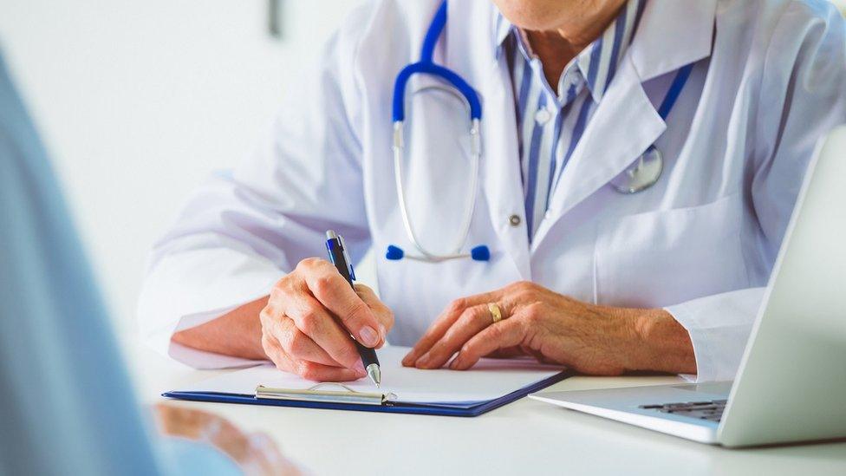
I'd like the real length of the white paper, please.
~28.8 centimeters

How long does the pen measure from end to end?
~13.2 centimeters

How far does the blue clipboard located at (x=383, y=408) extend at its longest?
~27.7 centimeters

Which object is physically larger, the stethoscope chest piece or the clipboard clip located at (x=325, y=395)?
the clipboard clip

